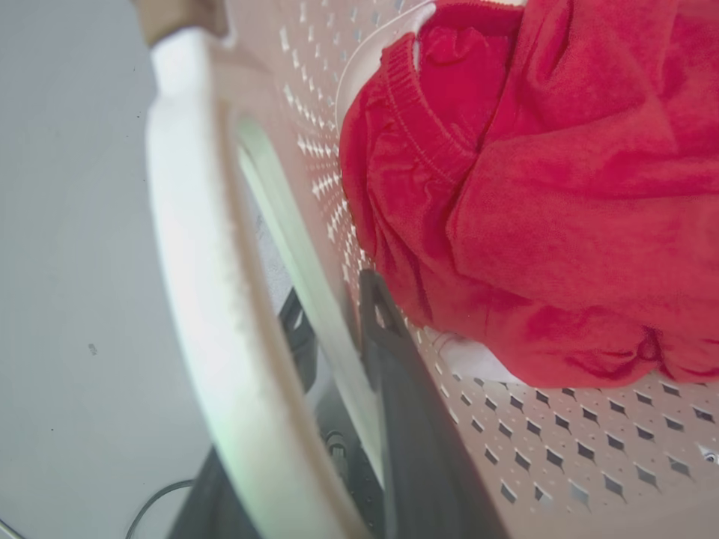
Estimate the camera's range to the spot at (407, 244). Answer in a sentence. It's about 181 millimeters away.
what is distance of the spot at (405, 111) to the camera
Tell me briefly. Approximately 168 millimeters.
The spot at (464, 122) or the spot at (630, 165): which one is nearer the camera? Answer in a sentence. The spot at (630, 165) is in front.
distance camera the spot at (530, 281)
Tell me briefly. Somewhere near 161 millimeters.
Based on this photo, what's the distance between the spot at (405, 111) and the spot at (602, 88)? Tell me briefly. Around 85 millimeters.
What is the Euclidean distance between the spot at (630, 165) and the spot at (527, 126)? Answer in a sentence. My estimate is 45 millimeters.
